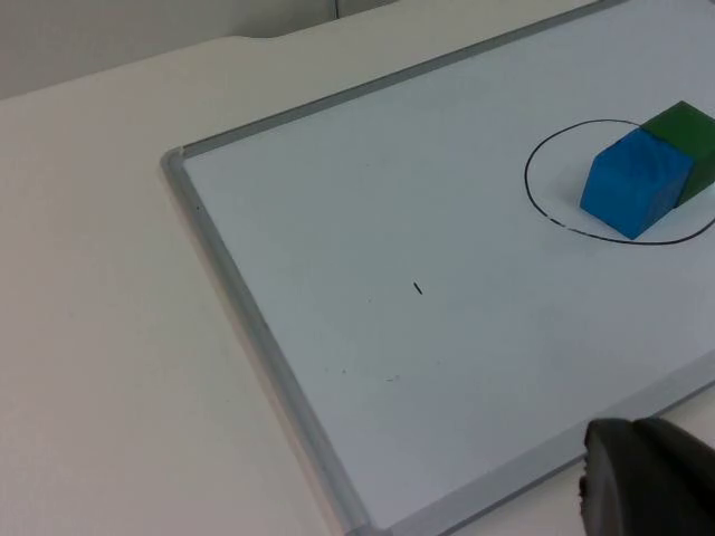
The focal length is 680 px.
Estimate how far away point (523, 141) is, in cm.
58.6
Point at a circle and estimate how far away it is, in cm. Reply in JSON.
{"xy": [554, 198], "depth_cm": 53.9}
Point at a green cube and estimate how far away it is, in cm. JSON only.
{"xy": [682, 125], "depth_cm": 50.7}
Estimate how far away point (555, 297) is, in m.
0.477
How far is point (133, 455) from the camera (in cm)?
41.7
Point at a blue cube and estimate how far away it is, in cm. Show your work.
Location: (639, 175)
Edge pixels: (609, 224), (660, 141)
Size in pixels = √((660 - 609)² + (224 - 141)²) = 97 px
Physical size ≈ 6.8 cm
Depth = focal length · physical size / size in pixels = 680 · 6.8 / 97 = 47.7 cm
